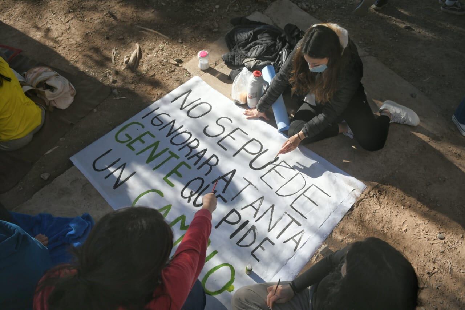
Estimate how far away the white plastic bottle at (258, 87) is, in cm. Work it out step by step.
Edges: (261, 72), (248, 107)
Physical size ≈ 35.9 cm
Size in pixels = √((261 - 248)² + (107 - 72)²) = 37 px
Focal length ≈ 320 px
Distance = focal length · physical size / size in pixels = 320 · 35.9 / 37 = 310.5 cm
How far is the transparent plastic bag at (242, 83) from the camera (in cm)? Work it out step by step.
Edges: (244, 67), (237, 104)
Physical size ≈ 38.3 cm
Size in pixels = √((244 - 237)² + (104 - 67)²) = 38 px
Distance = focal length · physical size / size in pixels = 320 · 38.3 / 38 = 322.5 cm
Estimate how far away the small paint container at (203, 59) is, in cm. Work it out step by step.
Edges: (202, 50), (203, 70)
Physical size ≈ 22.7 cm
Size in pixels = √((203 - 202)² + (70 - 50)²) = 20 px
Distance = focal length · physical size / size in pixels = 320 · 22.7 / 20 = 363.2 cm
